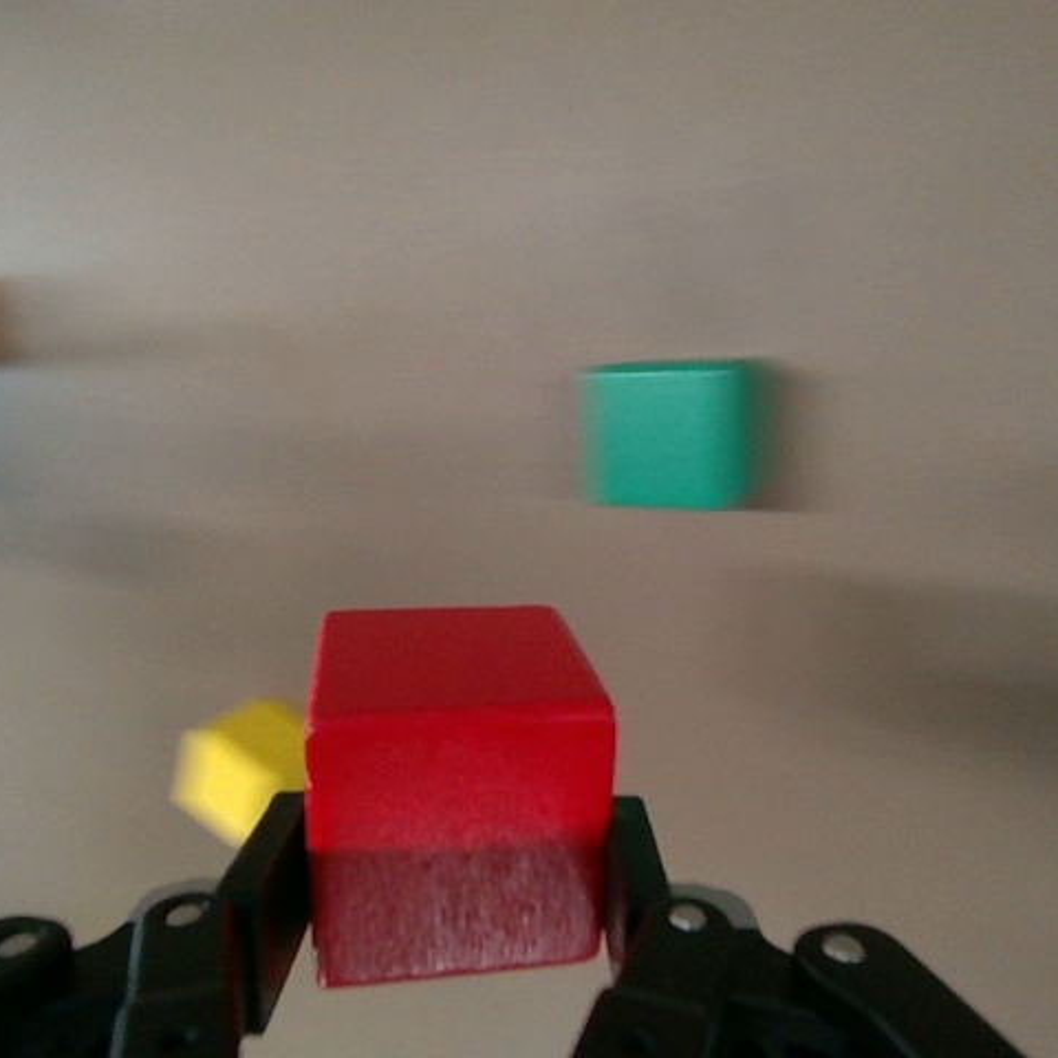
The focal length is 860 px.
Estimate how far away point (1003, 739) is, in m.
0.297
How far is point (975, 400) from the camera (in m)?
0.282
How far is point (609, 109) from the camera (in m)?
0.319
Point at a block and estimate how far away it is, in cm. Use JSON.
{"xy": [459, 726], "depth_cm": 13.3}
